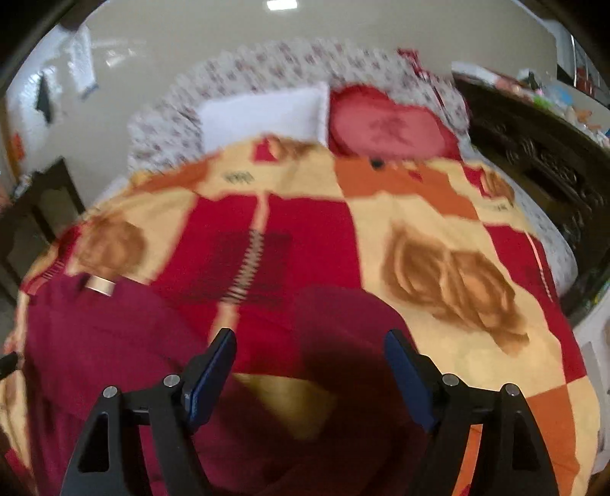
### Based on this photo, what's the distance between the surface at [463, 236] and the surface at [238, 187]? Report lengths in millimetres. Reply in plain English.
Around 357 mm.

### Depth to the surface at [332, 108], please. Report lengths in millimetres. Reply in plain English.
Looks like 585 mm.

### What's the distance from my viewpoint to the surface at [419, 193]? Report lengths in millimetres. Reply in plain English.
I'd estimate 328 mm.

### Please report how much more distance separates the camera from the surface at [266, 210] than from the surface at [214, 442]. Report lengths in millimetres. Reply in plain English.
That's about 211 mm.

